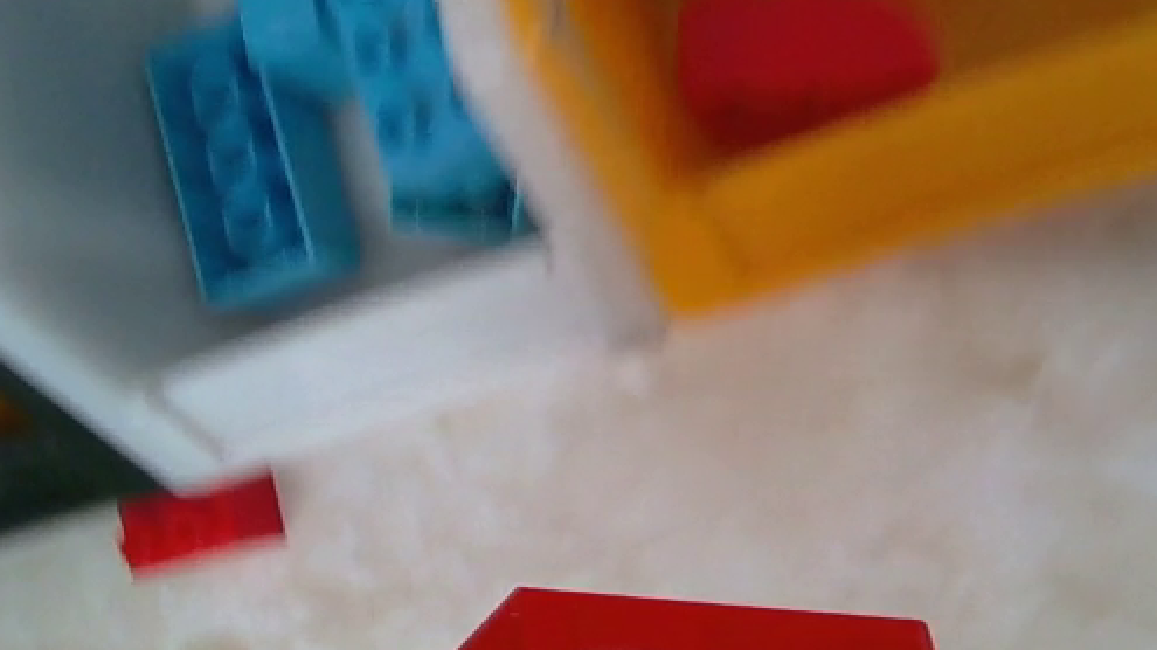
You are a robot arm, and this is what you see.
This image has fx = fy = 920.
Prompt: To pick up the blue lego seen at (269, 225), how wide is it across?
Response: 3.7 centimeters.

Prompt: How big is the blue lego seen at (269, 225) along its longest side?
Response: 6.6 centimeters.

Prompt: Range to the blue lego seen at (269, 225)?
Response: 20.8 centimeters.

